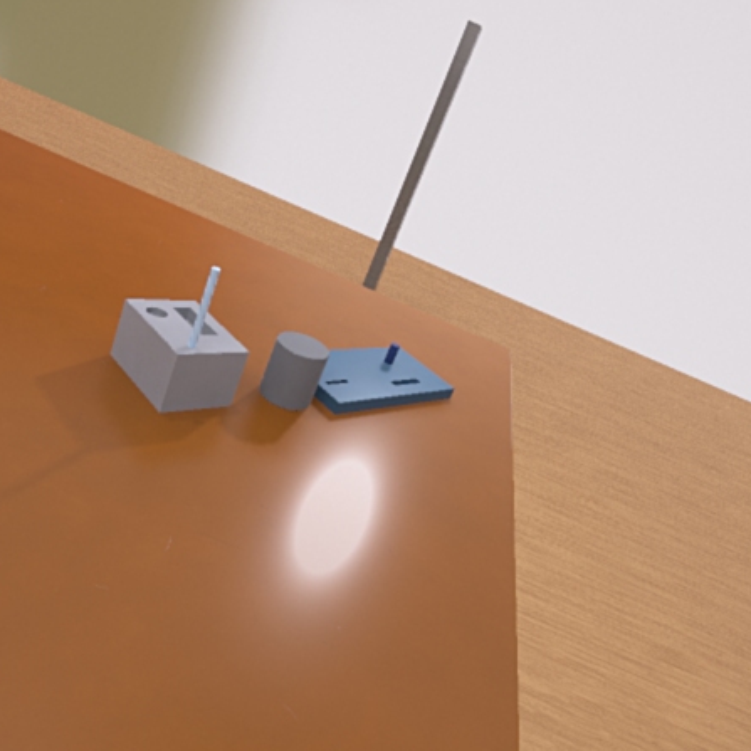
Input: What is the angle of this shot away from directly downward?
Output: approx. 67°
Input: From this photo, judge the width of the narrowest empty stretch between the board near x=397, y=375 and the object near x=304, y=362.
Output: approx. 0.7 centimeters
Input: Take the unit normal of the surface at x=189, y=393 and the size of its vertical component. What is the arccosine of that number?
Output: approx. 90°
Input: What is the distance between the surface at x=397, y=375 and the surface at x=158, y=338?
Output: approx. 25.2 centimeters
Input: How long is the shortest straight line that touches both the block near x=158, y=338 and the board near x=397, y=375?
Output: approx. 8.5 centimeters
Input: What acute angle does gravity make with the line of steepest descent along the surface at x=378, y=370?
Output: approx. 89°
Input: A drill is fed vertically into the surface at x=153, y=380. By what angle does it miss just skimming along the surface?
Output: approx. 0°
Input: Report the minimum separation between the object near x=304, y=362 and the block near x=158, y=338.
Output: approx. 3.5 centimeters
